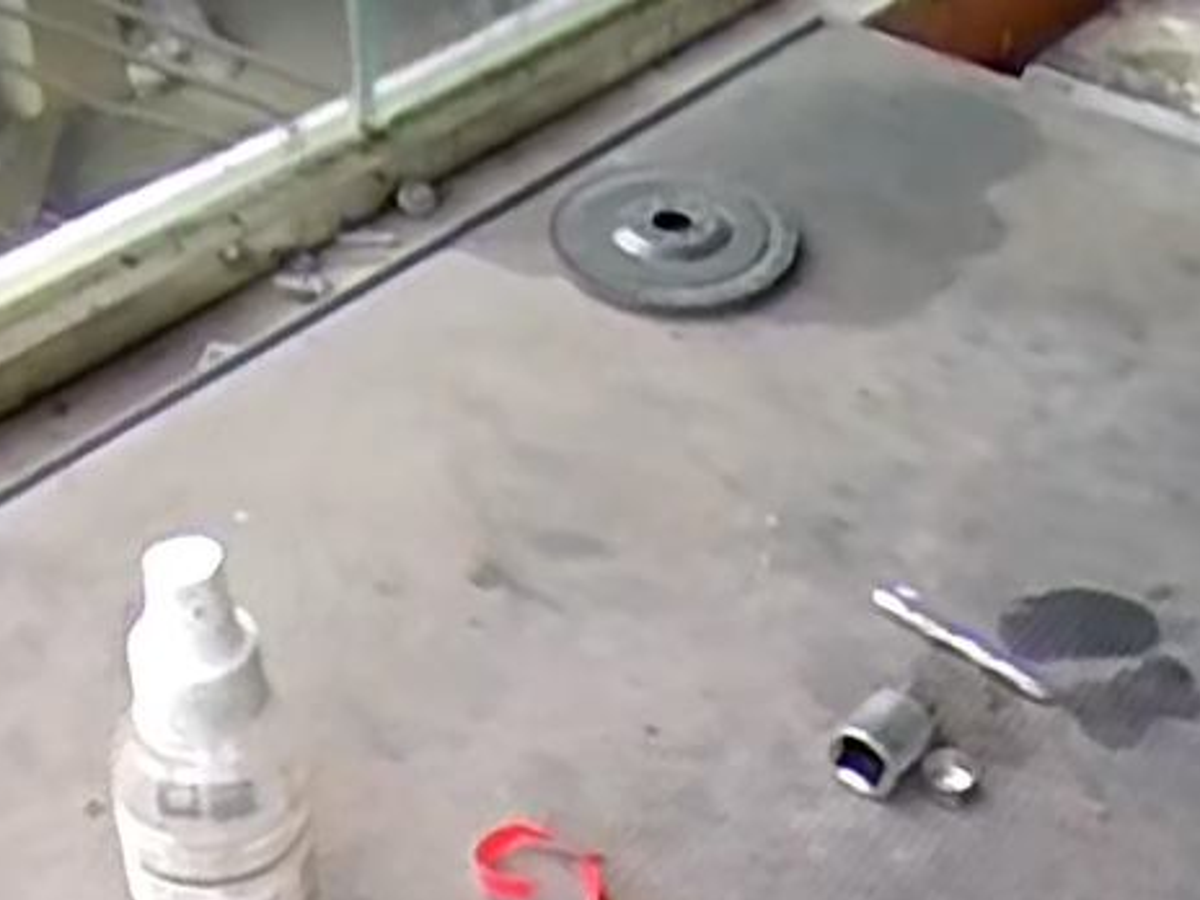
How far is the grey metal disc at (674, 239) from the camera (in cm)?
71.3
